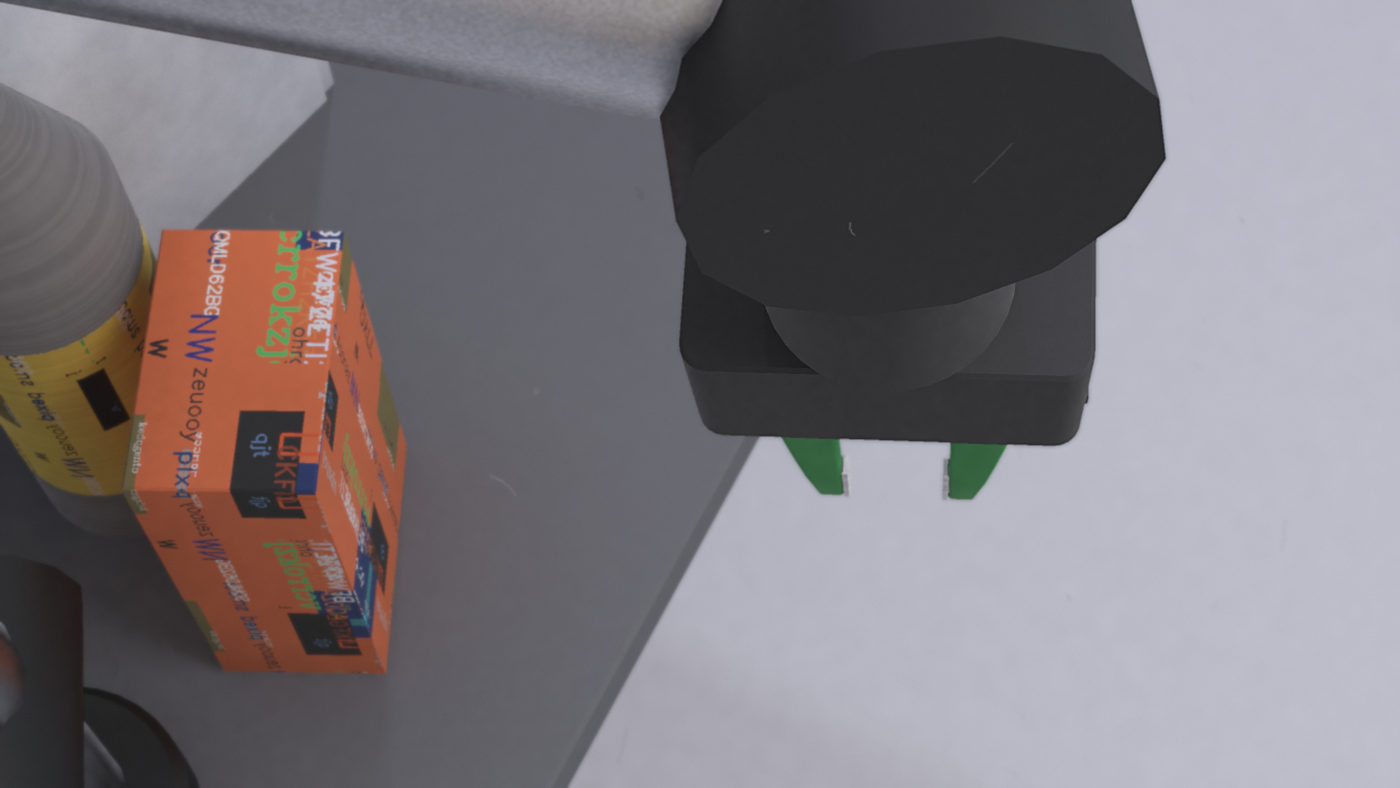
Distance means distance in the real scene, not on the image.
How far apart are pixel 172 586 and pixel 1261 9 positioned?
4.034 ft

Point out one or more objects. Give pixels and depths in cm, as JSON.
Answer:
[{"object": "box", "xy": [269, 450], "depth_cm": 70.2}]

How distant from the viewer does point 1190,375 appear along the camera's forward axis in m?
1.657

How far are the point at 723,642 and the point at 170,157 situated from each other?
761 millimetres

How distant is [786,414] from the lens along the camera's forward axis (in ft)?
1.639

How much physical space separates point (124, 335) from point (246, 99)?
0.613ft

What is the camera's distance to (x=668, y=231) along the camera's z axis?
93.1cm

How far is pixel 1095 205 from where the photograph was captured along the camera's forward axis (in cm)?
34.6

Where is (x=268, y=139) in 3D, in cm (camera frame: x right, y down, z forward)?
(-18.5, -10.9, 94.3)

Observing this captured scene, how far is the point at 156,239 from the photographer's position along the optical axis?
0.915 metres

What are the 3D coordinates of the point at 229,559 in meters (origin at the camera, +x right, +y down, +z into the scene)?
(-0.159, 0.056, 0.744)

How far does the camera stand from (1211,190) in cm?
173.3

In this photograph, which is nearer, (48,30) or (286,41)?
(286,41)

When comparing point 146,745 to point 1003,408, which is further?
point 146,745

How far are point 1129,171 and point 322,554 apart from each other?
45.3 centimetres

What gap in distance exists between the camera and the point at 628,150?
3.118 ft

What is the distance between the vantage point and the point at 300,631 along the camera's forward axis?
0.802 meters

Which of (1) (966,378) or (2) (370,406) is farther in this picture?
(2) (370,406)
